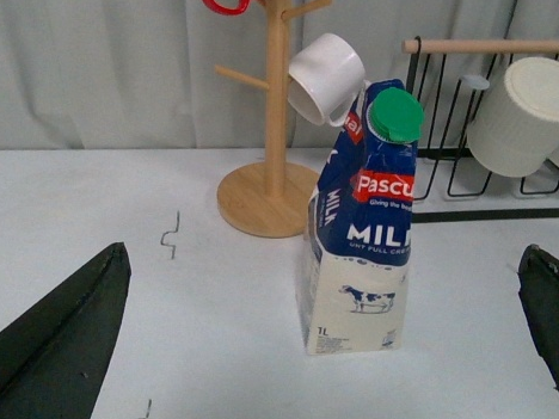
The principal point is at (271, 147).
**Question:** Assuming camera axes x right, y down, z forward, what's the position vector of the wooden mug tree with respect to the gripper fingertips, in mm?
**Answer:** -19, 32, 418

